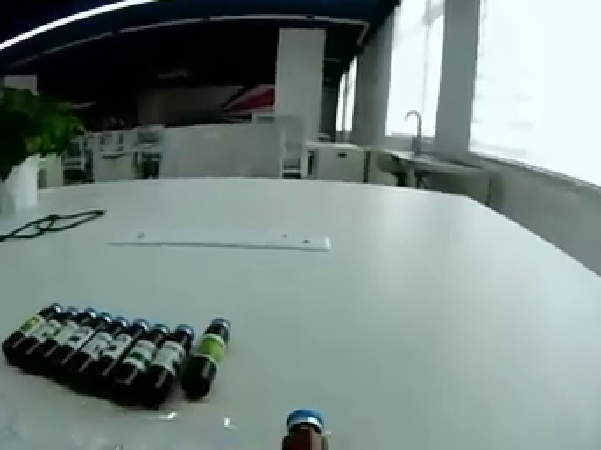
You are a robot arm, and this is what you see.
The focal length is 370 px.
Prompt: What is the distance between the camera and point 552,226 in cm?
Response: 126.1 cm

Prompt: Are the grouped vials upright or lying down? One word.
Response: Lying

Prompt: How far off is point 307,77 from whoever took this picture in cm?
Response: 502.7 cm

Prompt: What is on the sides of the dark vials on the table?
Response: They have labels in white and green.

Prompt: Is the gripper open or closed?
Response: The gripper's jaws can't be seen clearly, so it's not possible to tell.

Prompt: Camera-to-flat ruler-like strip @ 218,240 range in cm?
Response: 47.3 cm

